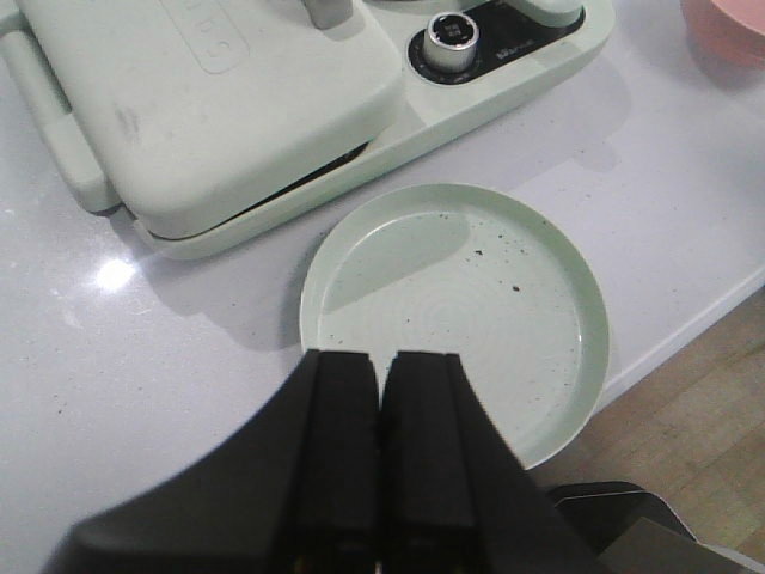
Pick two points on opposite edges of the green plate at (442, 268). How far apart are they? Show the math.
Physical size ≈ 18.3 cm
Edges: (331, 233), (603, 377)
Apparent size = √((603 − 331)² + (377 − 233)²) = 308 px
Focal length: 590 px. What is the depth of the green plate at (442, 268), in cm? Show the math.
Distance = focal length × physical size / apparent size = 590 × 18.3 / 308 = 35.1 cm
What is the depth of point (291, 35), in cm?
31.4
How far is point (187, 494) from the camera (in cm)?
6.9
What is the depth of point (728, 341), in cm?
119.5
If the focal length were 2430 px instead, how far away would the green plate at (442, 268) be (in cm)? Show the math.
Distance = focal length × physical size / apparent size = 2430 × 18.3 / 308 = 144.4 cm
